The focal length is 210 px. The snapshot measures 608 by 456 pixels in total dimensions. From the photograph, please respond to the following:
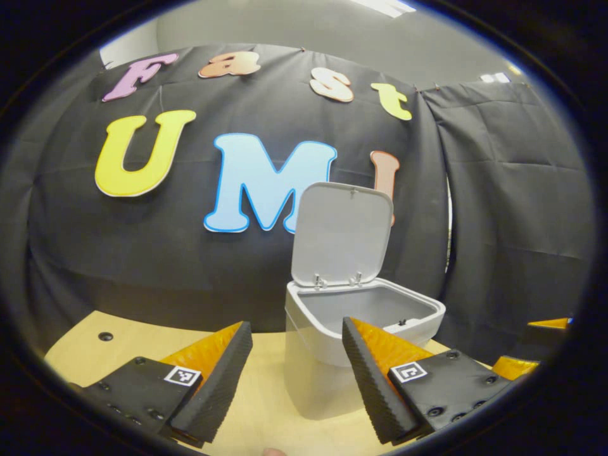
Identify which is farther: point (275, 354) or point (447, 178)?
point (447, 178)

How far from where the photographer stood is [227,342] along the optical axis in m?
0.098

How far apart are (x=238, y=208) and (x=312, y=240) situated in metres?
0.290

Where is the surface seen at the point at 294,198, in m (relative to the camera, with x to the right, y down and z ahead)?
(-0.029, -0.102, 0.610)

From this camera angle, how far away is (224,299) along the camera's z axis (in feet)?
1.811

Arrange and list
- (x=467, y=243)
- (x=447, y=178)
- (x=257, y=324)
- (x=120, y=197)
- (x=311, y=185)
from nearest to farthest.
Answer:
(x=311, y=185) < (x=120, y=197) < (x=257, y=324) < (x=467, y=243) < (x=447, y=178)

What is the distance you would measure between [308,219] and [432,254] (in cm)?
76.9

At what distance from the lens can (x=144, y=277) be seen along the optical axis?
0.452 m

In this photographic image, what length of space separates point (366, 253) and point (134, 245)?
0.622m

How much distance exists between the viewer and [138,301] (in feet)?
1.452

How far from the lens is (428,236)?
82.1cm

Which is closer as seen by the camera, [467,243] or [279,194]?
[279,194]

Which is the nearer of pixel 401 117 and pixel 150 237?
pixel 150 237

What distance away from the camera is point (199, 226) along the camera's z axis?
20.18 inches

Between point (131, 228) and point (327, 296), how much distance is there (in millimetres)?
568

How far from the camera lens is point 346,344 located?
0.118 meters

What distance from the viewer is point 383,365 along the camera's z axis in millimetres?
71

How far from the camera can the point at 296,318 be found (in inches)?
10.29

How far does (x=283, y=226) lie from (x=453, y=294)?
2.848ft

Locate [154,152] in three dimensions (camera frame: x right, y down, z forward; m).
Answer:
(-0.434, -0.261, 0.440)

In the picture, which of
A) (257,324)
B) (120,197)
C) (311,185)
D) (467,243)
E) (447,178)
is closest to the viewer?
(311,185)

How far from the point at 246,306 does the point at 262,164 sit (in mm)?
498

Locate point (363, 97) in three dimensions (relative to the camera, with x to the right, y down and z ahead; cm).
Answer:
(27.7, -66.2, 70.5)
